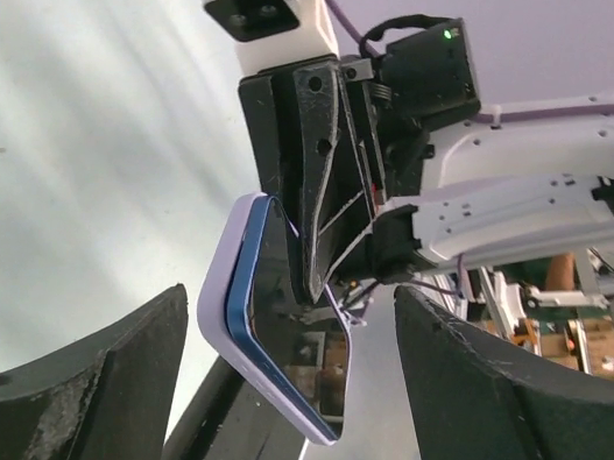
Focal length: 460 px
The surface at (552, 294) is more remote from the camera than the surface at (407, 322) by 119 centimetres.
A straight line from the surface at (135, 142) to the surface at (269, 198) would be 25 centimetres long.
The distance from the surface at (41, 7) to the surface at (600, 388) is 43 centimetres.
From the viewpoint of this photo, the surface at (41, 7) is 36 centimetres away.
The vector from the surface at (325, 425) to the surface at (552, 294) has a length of 129 centimetres.
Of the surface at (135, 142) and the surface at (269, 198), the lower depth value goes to the surface at (269, 198).
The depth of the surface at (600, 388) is 7 centimetres.
